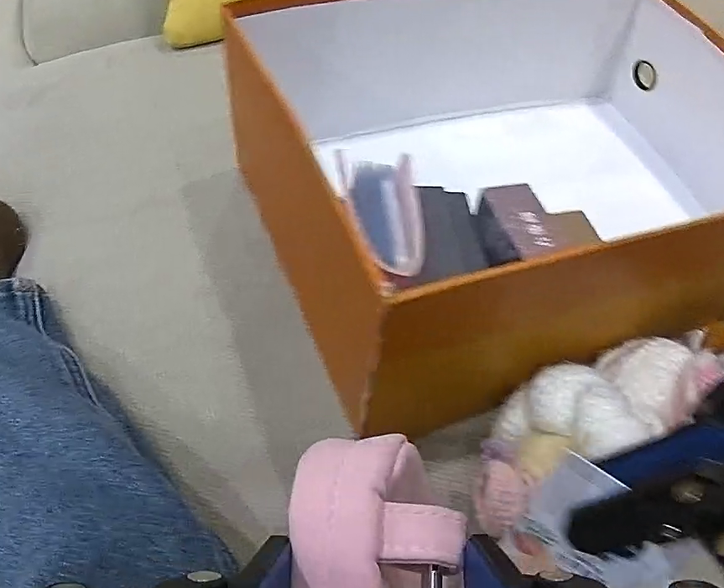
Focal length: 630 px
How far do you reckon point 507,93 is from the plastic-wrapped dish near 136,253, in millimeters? Can't see any plastic-wrapped dish
How far off is point 421,543 from whoever took this picture, in millimeters? 127
what depth is point 417,124 at
Measure in millimeters. 420
